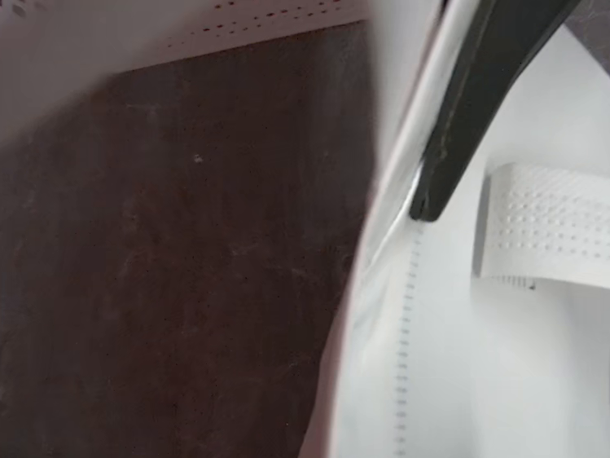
> Say which is nearer to the lens: the point at 195,367 or the point at 507,271.
point at 507,271
> From the camera, how far is the point at 52,244, in millimeters?
427
> Determine whether the point at 199,197 is positioned at a distance of less than 940 millimeters from the camera. True or false?
true
> Find the real distance, not the image one, between the point at 228,177 and the point at 252,239. Give it in millimeters.
45
